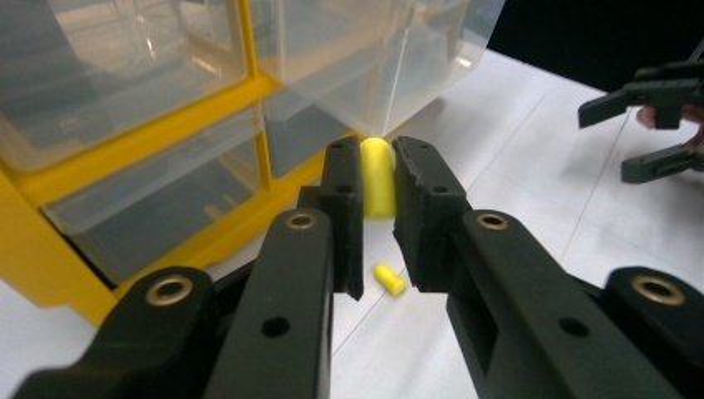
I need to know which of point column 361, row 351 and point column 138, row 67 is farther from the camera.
Point column 361, row 351
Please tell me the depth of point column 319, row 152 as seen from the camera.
About 12.1 inches
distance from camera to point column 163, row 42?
About 6.3 inches
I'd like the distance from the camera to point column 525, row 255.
About 2.7 inches
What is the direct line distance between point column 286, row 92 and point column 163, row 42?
About 3.1 inches
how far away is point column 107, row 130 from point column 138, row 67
About 1.2 inches
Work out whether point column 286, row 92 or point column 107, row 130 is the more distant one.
Point column 286, row 92
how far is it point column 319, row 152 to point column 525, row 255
About 9.9 inches
